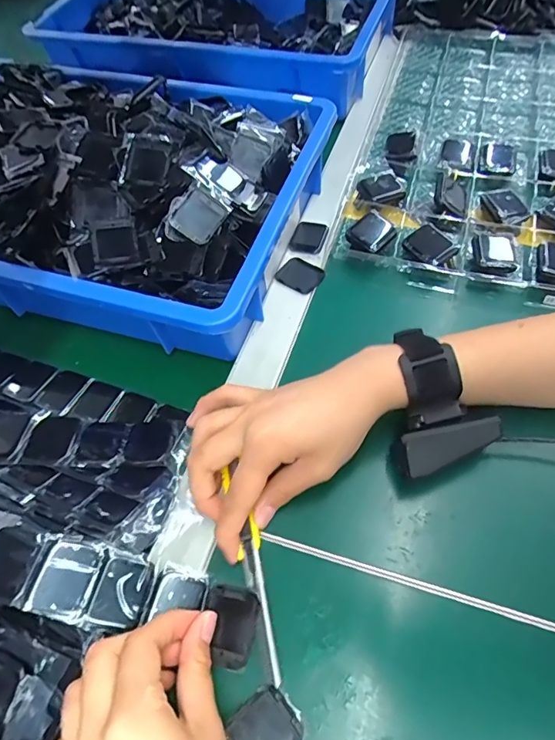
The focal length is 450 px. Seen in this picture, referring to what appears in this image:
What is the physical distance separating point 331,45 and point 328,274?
380 mm

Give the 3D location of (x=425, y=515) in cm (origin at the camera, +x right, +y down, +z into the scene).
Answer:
(10.0, 9.8, 29.7)

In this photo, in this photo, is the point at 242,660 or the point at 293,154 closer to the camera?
the point at 242,660

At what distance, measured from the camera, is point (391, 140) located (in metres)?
0.506

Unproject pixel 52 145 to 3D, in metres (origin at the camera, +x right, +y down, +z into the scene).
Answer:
(-0.180, -0.180, 0.378)

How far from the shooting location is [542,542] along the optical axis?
279mm

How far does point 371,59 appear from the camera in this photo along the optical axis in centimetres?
62.8

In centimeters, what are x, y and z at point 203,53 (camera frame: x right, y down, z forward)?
(-8.5, -37.2, 54.0)

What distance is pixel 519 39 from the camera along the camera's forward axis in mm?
600

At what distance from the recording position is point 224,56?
535 mm

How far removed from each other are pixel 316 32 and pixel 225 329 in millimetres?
523

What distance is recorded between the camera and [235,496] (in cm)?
27.9

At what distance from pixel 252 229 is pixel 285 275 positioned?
6.4cm

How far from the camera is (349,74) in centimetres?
51.0

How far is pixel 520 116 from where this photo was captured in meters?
0.506

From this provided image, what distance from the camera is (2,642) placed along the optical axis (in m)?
0.257

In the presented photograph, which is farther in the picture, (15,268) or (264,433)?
(15,268)

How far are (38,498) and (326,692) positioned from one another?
0.215m

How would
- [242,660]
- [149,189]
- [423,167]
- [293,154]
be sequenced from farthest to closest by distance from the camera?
[423,167]
[293,154]
[149,189]
[242,660]

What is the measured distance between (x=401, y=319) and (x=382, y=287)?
3.8 cm

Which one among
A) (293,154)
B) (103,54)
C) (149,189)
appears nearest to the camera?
(149,189)

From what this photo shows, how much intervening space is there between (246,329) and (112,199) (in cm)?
14.4

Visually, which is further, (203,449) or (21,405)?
(21,405)
